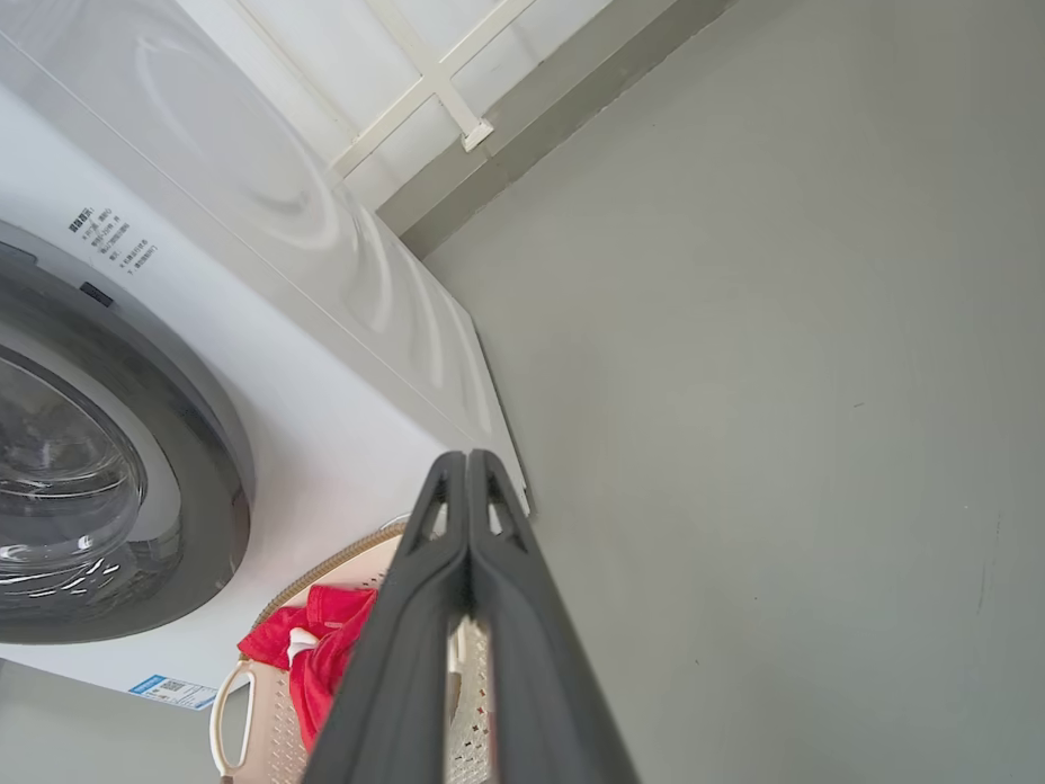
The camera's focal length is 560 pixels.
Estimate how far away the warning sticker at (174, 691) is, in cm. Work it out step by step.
Real size ≈ 10.4 cm
Endpoints: (139, 684), (213, 700)
Apparent size = √((213 − 139)² + (700 − 684)²) = 76 px
Distance = focal length × real size ÷ apparent size = 560 × 10.4 ÷ 76 = 76.6 cm
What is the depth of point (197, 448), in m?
0.442
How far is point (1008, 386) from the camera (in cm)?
42.0
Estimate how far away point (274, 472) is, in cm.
52.4
